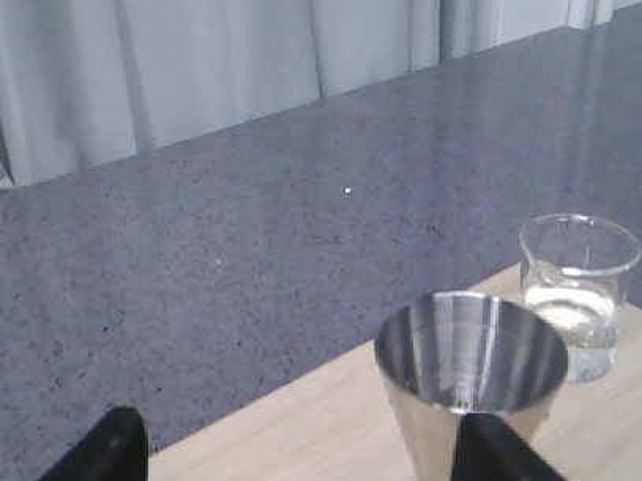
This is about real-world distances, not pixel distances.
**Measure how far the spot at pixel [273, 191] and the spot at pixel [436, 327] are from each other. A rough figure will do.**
~15 inches.

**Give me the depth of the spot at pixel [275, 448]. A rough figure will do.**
~13 inches.

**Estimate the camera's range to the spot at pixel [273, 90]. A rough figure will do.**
~28 inches.

